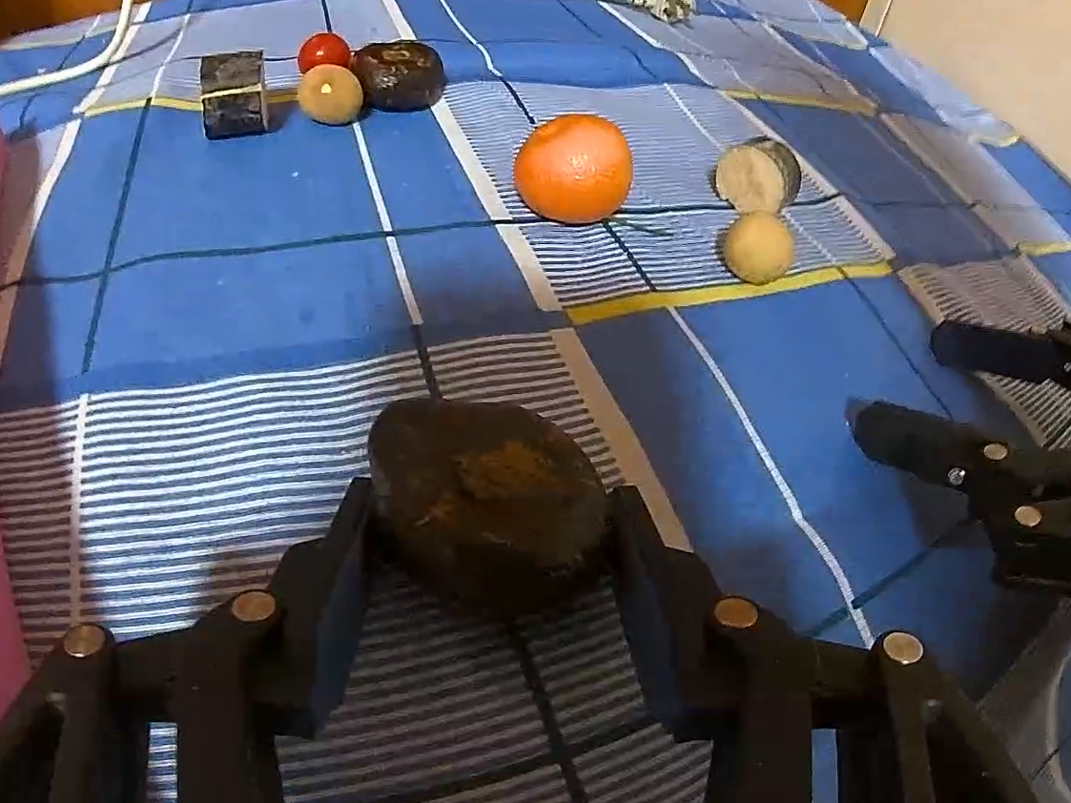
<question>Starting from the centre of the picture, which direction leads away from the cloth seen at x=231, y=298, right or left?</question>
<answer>right</answer>
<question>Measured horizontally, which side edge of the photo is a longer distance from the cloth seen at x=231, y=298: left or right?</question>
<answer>right</answer>
